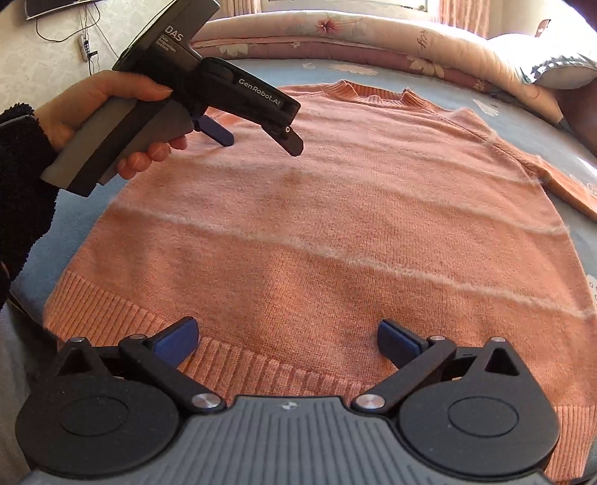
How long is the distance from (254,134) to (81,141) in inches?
8.39

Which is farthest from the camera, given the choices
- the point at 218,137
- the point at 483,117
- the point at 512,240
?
the point at 483,117

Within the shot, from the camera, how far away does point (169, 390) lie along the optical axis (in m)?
0.061

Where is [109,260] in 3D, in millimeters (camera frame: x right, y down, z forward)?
(-145, 3, 192)

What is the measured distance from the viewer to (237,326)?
0.153m

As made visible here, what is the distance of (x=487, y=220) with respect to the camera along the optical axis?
204 mm

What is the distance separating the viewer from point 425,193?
0.749 feet

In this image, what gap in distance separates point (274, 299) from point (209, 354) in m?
0.049

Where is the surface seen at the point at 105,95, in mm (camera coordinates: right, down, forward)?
(-132, -116, 142)

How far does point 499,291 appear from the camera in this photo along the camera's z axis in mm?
154

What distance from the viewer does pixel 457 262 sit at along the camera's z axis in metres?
0.175

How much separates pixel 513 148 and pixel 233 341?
435 mm

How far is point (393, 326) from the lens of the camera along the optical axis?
4.88 inches

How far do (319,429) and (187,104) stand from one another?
23.3 cm

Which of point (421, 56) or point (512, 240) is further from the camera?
point (421, 56)

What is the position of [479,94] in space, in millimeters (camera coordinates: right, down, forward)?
(628, -539, 642)

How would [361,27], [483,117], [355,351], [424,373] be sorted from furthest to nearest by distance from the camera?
[361,27]
[483,117]
[355,351]
[424,373]

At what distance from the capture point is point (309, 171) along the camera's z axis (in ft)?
0.822

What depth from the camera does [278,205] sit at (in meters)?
0.222

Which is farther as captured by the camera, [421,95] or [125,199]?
[421,95]

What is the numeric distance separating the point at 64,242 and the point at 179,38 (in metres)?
0.221

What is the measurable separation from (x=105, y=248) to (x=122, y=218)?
35 millimetres

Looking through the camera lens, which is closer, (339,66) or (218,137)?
(218,137)
